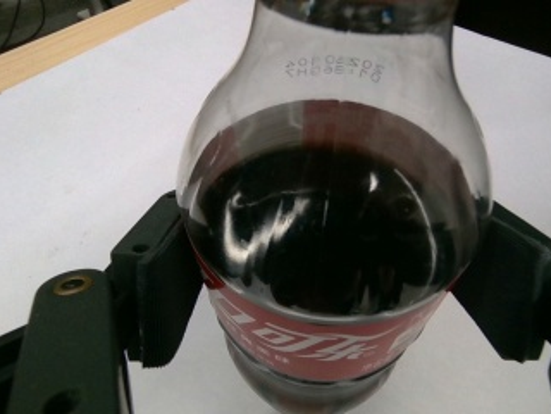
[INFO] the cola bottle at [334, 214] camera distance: 6.5 cm
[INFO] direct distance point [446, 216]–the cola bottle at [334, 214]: 2.1 cm
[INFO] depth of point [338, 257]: 6.5 cm
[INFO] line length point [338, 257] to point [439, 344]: 17.4 cm
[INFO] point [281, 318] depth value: 7.0 cm
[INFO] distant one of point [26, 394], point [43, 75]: point [43, 75]
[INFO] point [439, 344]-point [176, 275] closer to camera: point [176, 275]
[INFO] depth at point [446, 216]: 6.7 cm
